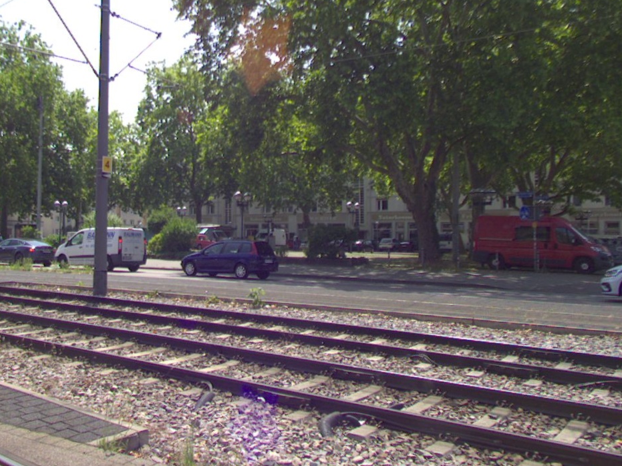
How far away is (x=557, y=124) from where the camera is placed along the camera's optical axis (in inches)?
1242

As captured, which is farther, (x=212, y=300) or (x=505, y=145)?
(x=505, y=145)

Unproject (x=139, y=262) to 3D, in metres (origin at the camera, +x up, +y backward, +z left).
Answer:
(-1.31, -28.73, 7.58)

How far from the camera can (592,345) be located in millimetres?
10739

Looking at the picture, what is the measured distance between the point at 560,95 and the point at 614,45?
6.05m

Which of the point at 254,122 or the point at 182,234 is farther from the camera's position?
the point at 182,234

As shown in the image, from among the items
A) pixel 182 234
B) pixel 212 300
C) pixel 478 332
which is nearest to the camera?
pixel 478 332

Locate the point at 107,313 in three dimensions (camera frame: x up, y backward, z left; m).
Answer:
(-1.50, -12.19, 3.82)

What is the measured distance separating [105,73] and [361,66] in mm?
11527

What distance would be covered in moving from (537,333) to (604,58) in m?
32.2

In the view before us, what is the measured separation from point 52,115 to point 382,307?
5564 cm

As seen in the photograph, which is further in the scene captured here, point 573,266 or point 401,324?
point 573,266

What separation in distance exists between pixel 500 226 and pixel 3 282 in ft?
73.9

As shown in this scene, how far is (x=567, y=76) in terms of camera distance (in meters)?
36.2

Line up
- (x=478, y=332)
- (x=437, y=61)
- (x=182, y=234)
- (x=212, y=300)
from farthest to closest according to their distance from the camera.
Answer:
(x=182, y=234)
(x=437, y=61)
(x=212, y=300)
(x=478, y=332)

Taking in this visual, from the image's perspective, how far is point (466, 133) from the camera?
34.7m

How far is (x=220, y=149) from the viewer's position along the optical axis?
34914 mm

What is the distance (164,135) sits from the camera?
73.7 meters

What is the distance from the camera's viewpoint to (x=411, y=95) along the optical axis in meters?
27.6

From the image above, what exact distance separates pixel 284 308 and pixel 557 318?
4.96 m

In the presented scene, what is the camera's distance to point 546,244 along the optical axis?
1246 inches

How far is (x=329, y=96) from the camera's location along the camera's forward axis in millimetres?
29164

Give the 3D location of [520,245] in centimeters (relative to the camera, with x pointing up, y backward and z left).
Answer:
(-51, -3208, -902)
